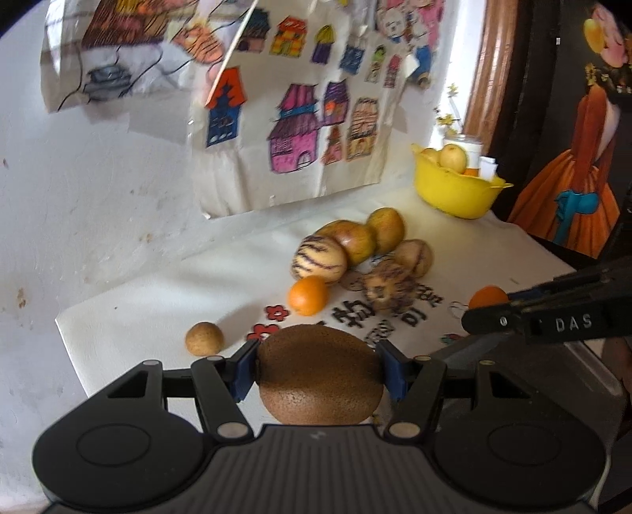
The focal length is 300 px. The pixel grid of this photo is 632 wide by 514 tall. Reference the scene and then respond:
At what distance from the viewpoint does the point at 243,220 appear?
0.339 metres

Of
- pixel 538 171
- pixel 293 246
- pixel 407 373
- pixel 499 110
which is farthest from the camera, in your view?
pixel 538 171

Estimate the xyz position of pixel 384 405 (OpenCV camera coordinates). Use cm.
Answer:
(4.6, 9.0, 18.4)

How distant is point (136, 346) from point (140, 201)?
13.1 centimetres

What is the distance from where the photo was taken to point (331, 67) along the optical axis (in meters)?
0.297

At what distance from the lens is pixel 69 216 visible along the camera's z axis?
0.589 ft

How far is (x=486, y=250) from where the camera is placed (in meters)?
0.444

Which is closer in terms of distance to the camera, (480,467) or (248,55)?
(480,467)

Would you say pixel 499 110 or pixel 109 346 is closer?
pixel 109 346

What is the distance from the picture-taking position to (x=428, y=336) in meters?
0.265

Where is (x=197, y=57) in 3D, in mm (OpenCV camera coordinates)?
(-107, -192, 190)

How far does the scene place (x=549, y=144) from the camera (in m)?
0.637

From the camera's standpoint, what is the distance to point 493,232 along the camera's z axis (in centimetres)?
51.0

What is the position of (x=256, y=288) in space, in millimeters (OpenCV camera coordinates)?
(-60, 14, 280)

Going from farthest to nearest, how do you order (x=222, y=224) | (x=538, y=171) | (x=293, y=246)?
(x=538, y=171)
(x=293, y=246)
(x=222, y=224)

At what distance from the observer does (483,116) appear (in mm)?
516

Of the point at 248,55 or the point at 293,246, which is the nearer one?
the point at 248,55

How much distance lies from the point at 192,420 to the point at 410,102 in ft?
1.955

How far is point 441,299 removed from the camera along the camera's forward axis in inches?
12.44

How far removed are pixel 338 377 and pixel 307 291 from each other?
0.139 meters

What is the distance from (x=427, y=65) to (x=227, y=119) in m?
0.455

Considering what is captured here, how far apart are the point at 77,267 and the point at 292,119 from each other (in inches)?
10.99

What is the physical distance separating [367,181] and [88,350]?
474 millimetres
